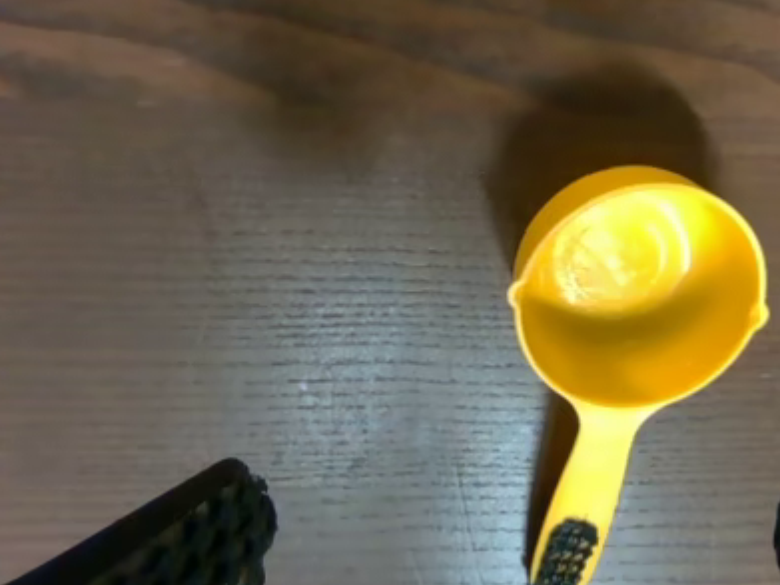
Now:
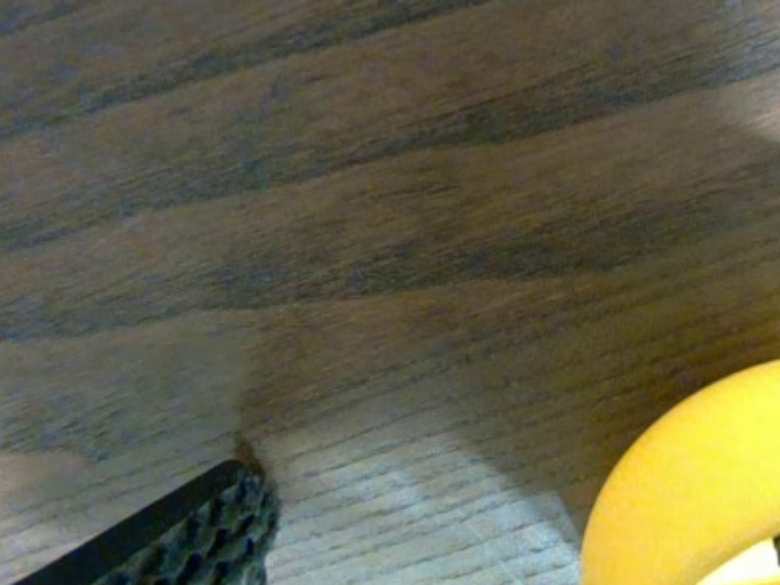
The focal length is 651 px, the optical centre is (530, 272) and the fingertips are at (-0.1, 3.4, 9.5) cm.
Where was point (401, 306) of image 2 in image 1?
[480, 88]
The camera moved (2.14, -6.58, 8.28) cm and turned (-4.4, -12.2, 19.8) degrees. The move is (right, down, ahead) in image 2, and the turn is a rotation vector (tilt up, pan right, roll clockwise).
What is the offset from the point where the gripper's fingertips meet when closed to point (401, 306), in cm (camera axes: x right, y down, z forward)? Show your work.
Same point in image 1: (480, 88)
Lens distortion: small
Without the rotation = (480, 88) rotated by (4.4, 12.2, -19.8) degrees = (547, 39)
Disparity in y = 39 - 306 = -267 px
Pixels from centre = 39 - 272 = -233 px
Depth = (focal length * move down - pixels from centre * move ahead) / disparity = (651 * (-6.58) - (-233) * 8.28) / (-267) = (-4283.58 - (-1929.24)) / (-267) = -2354.34 / (-267) = 8.8 cm
Right of the camera = (x - centre x) * depth / focal length = (401 - 530) * 8.8 / 651 = -1.7 cm
Down from the camera = (y - centre y) * depth / focal length = (306 - 272) * 8.8 / 651 = 0.5 cm
Offset = (right, down, depth) - fingertips = (-1.7, 0.5, 8.8) - (-0.1, 3.4, 9.5) = (-1.6, -2.9, -0.7) cm
Would closing now pinch that exact spot? no
